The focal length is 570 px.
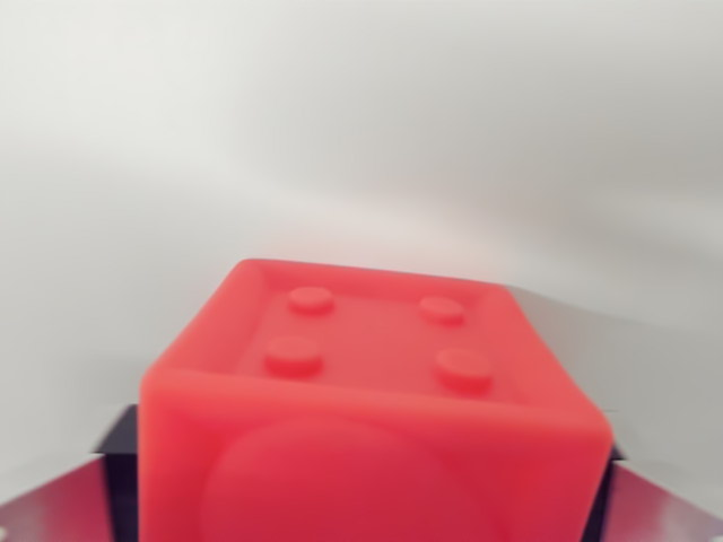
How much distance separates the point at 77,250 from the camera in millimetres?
110

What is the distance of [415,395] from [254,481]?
2.3 cm

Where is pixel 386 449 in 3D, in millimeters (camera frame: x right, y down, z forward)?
(2, 22, 72)

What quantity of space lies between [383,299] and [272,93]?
4.3 centimetres

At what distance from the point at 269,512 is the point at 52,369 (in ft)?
0.225

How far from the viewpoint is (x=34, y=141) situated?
0.105 meters

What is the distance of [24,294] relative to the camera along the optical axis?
0.371 feet

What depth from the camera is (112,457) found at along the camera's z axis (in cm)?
8.8

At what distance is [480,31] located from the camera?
10.0 cm

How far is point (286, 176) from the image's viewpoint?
0.350 feet

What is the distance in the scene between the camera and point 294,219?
10.9 centimetres

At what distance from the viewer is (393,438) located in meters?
0.071

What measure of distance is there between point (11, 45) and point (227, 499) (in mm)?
86

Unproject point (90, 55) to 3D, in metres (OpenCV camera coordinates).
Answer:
(-0.049, -0.038, 0.101)

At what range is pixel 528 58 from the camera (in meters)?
0.101

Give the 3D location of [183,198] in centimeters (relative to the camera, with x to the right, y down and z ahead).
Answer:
(-3.5, -1.4, 10.8)

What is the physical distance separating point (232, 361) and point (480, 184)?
5.7cm

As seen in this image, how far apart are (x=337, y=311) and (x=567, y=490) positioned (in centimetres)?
4.6

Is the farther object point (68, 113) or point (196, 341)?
point (68, 113)

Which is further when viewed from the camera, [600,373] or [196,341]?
[600,373]

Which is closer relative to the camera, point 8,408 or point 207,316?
point 207,316
